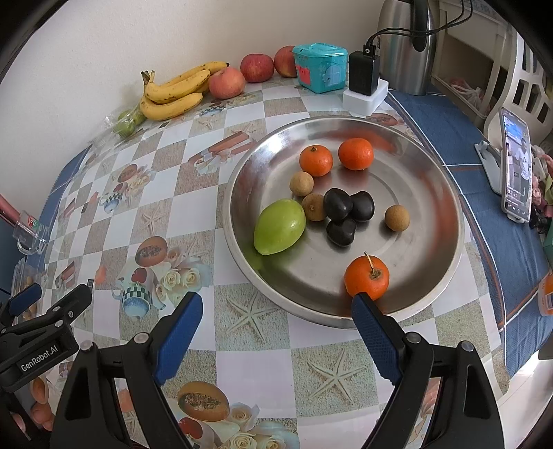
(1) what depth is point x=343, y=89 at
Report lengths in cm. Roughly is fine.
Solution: 32 centimeters
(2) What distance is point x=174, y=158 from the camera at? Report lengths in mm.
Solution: 298 millimeters
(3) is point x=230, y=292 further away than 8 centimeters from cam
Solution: yes
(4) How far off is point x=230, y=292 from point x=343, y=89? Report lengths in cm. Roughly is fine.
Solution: 40 centimeters
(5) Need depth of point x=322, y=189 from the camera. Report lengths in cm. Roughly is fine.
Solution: 22 centimeters
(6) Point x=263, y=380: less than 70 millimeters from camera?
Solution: no
